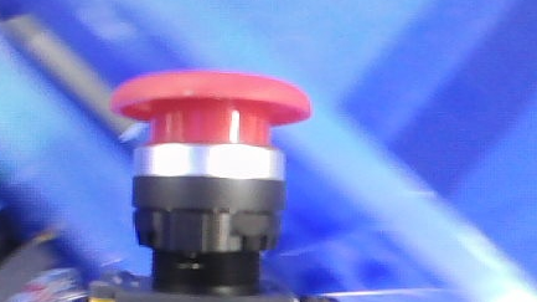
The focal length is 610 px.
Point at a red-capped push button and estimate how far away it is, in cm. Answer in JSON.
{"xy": [190, 106], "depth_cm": 10.1}
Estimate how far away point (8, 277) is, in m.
0.268
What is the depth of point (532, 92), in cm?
36.3
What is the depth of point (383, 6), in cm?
36.6
